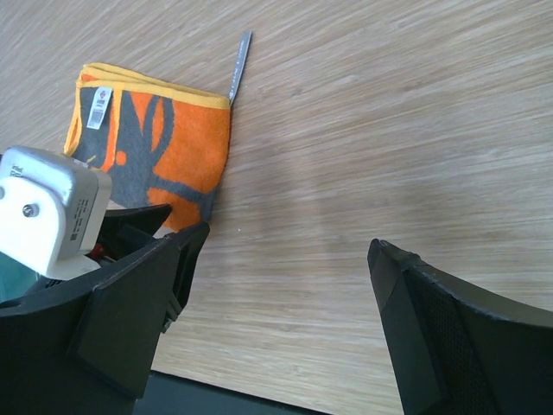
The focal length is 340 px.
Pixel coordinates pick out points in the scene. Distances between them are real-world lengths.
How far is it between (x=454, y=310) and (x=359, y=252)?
153 mm

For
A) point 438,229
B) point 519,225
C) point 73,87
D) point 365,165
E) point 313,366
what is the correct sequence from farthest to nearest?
1. point 73,87
2. point 313,366
3. point 365,165
4. point 438,229
5. point 519,225

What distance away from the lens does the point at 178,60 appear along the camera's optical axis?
1.063ft

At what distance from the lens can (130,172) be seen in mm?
355

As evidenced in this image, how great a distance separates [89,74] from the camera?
398mm

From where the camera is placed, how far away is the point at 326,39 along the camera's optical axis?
0.777 feet

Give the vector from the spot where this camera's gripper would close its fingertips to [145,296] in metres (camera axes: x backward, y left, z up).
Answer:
(0.034, 0.042, -0.013)

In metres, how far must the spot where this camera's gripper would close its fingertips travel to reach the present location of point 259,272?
0.140

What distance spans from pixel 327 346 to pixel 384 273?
144 mm

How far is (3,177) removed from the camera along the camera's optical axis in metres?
0.139

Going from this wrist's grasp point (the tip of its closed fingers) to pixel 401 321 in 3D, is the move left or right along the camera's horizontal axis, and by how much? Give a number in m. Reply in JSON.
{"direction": "right", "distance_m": 0.045}

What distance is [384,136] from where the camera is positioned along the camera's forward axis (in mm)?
218

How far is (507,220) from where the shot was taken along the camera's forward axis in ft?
0.601

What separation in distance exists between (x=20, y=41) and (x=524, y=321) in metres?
0.706

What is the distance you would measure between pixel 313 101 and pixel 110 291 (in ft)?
0.647

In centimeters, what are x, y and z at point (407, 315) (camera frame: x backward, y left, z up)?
(-10.8, -4.2, -3.5)

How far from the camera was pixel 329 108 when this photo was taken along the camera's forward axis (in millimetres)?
239

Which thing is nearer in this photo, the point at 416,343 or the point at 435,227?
the point at 416,343

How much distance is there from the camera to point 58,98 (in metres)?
0.468

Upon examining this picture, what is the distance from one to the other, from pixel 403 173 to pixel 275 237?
111 millimetres

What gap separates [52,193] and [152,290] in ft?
0.203

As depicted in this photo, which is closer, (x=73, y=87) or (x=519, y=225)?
(x=519, y=225)

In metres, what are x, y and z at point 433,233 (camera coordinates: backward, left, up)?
(-0.205, -0.095, -0.016)

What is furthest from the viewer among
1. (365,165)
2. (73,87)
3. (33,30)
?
(33,30)

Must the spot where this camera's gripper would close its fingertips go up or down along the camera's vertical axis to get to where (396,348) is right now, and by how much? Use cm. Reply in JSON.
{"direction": "down", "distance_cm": 3.2}

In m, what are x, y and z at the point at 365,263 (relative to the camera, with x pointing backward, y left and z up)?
(-0.231, -0.060, -0.038)

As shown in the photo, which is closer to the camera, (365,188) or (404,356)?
(404,356)
